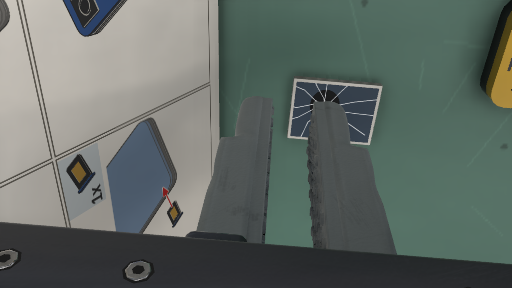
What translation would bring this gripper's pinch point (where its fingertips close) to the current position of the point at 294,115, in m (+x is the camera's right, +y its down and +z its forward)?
(0.008, -0.008, 0.078)

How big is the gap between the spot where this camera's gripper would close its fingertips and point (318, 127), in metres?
0.023

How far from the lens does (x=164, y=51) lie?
0.635 feet

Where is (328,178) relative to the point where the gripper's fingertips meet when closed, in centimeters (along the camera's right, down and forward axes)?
(0.6, 1.6, -4.5)

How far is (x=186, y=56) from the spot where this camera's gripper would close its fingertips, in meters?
0.069

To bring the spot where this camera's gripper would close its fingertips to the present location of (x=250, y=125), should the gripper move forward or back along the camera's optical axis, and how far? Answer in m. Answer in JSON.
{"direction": "back", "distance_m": 0.024}

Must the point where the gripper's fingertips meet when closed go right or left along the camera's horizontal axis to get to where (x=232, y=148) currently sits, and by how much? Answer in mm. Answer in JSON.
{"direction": "left", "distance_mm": 19}

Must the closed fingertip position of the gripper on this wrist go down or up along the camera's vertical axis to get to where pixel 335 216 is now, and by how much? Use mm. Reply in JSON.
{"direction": "down", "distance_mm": 23}

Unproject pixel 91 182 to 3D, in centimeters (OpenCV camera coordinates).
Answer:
(-6.4, 1.5, 18.1)

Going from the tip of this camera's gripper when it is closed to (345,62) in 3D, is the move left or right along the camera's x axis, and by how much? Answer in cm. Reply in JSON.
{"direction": "right", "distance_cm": 3.2}

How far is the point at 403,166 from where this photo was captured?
257 millimetres

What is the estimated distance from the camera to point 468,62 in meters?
0.226

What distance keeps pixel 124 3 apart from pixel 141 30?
0.044 ft

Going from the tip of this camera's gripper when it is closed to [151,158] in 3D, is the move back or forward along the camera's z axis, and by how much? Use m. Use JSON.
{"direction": "forward", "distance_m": 0.044}

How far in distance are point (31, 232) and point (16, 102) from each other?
8.2 cm

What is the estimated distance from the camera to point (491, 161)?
252 mm

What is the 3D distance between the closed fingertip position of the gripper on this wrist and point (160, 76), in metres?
0.065

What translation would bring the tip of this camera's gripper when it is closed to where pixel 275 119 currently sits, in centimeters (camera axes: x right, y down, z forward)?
(-0.2, -0.6, 8.4)

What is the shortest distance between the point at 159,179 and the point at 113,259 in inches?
5.71

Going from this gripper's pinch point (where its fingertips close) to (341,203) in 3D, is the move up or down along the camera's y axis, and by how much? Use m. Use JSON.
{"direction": "down", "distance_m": 0.021}
